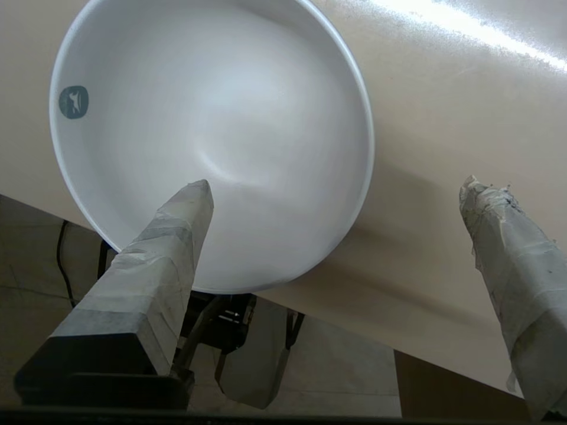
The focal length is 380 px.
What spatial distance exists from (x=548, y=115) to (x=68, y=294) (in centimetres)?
157.4

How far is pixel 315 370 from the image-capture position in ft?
4.550

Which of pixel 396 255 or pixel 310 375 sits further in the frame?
pixel 310 375

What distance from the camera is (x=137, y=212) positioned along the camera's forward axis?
0.167 m

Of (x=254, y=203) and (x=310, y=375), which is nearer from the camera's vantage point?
(x=254, y=203)

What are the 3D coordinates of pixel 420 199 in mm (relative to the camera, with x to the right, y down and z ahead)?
(72, -7, 197)

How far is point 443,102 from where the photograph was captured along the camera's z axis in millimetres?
180

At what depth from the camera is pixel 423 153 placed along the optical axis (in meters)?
0.189

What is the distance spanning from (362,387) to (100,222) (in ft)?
4.683

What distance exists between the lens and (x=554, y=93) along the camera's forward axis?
0.171m

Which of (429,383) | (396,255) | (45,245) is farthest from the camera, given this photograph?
(45,245)

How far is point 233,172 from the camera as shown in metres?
0.181

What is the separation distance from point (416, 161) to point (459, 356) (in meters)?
0.124

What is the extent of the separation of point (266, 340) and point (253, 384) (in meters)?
0.185

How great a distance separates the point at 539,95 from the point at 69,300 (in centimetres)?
158.2

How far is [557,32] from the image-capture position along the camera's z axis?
163 millimetres

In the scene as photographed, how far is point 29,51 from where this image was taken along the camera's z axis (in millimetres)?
199

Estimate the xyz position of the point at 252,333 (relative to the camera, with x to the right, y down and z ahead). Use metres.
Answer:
(-0.086, 0.341, 1.081)

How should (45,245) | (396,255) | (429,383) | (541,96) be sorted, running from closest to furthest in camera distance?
(541,96) < (396,255) < (429,383) < (45,245)

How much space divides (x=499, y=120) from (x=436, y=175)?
39 mm

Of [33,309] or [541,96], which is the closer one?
[541,96]

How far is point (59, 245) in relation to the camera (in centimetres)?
136.1

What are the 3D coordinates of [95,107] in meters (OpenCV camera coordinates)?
(-0.072, -0.041, 0.153)
